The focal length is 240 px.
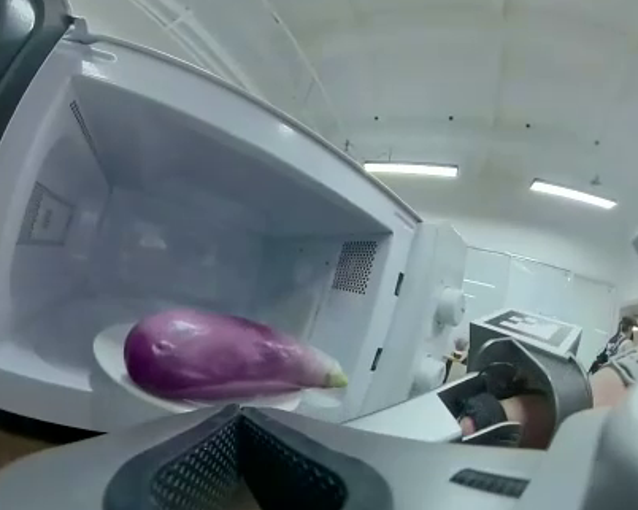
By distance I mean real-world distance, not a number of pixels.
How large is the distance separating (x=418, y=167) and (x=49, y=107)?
3544 mm

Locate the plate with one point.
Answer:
[115, 355]

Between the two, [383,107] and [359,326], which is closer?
[359,326]

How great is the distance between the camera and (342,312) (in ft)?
0.821

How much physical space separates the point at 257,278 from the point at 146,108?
1.053 ft

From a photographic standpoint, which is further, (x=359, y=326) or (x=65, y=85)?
(x=359, y=326)

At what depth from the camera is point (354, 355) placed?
0.730ft

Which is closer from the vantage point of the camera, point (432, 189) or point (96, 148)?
point (96, 148)

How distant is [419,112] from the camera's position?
311.8 cm

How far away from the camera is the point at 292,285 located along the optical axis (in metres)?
0.322

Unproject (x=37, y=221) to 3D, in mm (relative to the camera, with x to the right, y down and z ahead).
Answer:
(-231, -38, 113)

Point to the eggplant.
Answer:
(222, 358)

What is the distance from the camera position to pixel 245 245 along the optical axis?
1.318 feet

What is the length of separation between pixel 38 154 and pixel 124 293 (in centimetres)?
28.1

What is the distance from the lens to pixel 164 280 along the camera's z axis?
32.2cm

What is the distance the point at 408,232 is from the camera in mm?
255

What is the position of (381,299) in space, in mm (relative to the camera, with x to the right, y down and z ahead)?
(61, 41, 233)

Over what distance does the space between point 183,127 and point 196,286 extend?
0.962 ft

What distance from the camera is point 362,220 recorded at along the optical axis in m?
0.226
